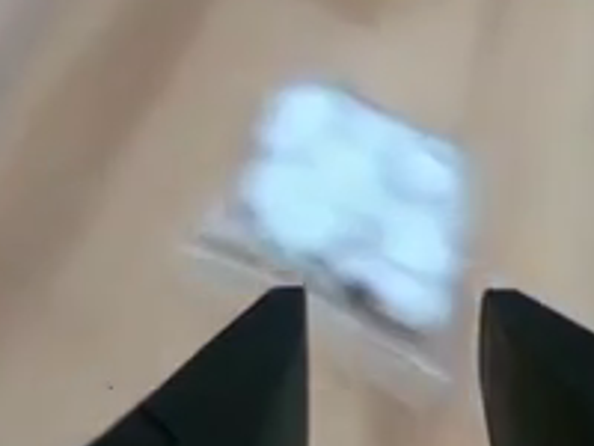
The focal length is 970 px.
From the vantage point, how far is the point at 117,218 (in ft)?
1.017

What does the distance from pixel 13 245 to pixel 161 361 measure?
0.186 ft

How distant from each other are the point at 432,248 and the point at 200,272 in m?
0.078

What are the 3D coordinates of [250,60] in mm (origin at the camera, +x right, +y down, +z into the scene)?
(-18, -63, 368)

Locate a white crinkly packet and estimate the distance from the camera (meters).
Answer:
(348,209), 0.321 meters

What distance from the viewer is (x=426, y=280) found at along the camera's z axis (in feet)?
1.048

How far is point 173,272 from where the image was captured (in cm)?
30.8

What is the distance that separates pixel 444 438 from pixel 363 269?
60mm

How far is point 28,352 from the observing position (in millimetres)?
276

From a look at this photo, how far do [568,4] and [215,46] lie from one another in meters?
0.201

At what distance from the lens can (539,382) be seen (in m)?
0.086

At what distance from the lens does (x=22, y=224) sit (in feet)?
0.970

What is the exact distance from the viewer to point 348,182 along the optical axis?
32.5cm

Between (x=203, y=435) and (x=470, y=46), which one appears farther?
(x=470, y=46)

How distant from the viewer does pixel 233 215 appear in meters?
0.327

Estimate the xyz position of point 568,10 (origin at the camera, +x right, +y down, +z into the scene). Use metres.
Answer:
(0.134, -0.105, 0.467)

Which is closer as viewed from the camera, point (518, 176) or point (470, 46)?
point (518, 176)

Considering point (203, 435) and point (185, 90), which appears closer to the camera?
point (203, 435)
